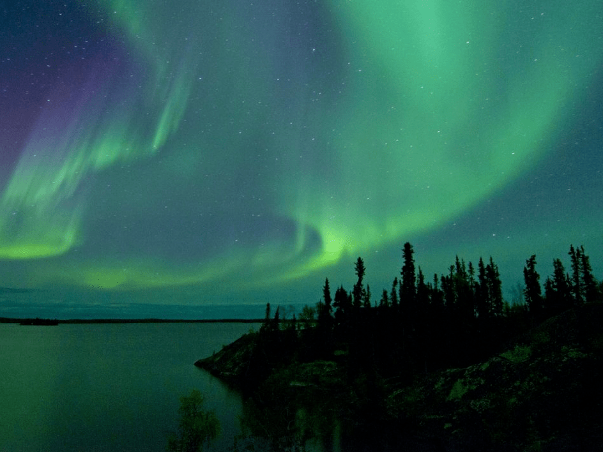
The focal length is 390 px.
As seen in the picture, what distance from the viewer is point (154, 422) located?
2673 inches

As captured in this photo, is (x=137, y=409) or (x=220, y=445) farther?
(x=137, y=409)

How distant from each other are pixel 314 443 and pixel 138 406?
44.1 meters

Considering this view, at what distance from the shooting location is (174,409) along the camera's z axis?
78.2 m

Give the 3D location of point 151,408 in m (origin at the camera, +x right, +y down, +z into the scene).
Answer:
(-30.52, 37.07, 78.55)

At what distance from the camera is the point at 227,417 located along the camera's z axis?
238 feet

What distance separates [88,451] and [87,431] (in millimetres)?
10419

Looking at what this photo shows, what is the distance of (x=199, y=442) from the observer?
124 feet

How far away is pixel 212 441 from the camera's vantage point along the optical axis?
56.1 meters

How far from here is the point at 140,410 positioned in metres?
76.7

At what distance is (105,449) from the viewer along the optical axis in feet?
180

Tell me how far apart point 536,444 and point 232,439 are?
40763 mm

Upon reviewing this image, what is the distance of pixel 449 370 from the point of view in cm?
6343

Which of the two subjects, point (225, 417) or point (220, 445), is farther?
point (225, 417)

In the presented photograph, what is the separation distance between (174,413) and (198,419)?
4224 cm

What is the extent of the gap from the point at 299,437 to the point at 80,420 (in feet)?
152

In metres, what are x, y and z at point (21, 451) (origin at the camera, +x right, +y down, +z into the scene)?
(-39.62, 31.98, 54.83)

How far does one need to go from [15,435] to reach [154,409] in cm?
2285

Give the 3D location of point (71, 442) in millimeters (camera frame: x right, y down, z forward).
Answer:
(-34840, 32767, 58622)

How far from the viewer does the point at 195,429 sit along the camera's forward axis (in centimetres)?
3798

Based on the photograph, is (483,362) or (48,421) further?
(48,421)
